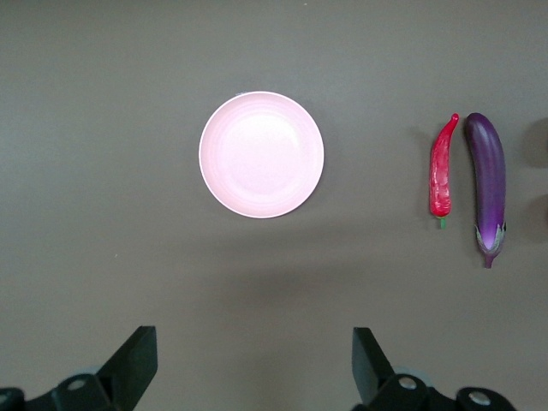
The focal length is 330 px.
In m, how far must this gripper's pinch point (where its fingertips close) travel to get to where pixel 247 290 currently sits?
0.43

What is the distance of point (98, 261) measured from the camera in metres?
0.59

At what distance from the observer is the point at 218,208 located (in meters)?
0.56

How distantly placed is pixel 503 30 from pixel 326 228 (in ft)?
1.32

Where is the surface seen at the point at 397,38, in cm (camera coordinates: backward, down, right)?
(-50.6, -26.3, 18.6)

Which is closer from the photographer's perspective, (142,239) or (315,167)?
(315,167)

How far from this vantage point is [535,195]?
53.5 centimetres

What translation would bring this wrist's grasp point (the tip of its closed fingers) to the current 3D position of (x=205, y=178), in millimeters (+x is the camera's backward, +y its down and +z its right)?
(-365, -111, -102)

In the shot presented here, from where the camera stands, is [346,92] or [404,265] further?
[404,265]

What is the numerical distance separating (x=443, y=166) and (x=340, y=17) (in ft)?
0.92

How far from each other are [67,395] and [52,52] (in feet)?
2.02

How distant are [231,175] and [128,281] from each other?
0.881 feet

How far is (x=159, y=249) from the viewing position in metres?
0.58

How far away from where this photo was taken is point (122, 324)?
1.980ft

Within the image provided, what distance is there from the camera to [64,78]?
21.27 inches

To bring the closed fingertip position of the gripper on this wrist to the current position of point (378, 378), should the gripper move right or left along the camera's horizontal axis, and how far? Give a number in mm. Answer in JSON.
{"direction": "right", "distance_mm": 45}

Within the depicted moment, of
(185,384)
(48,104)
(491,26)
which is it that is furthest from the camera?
(185,384)

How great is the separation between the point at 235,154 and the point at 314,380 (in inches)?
16.82

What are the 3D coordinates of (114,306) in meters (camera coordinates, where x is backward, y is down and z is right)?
(-0.599, 0.178, -0.295)

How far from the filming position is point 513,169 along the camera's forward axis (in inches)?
20.89

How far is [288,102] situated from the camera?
20.15 inches

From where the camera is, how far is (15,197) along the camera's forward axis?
57.6cm

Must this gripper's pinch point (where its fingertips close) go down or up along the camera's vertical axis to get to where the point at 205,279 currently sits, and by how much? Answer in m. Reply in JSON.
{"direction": "down", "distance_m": 0.061}

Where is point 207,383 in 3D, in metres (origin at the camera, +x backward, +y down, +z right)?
(-0.613, 0.323, -0.128)

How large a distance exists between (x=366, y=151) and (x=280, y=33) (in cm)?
23.0

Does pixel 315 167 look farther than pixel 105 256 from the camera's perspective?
No

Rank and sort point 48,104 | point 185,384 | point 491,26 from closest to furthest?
point 491,26 < point 48,104 < point 185,384
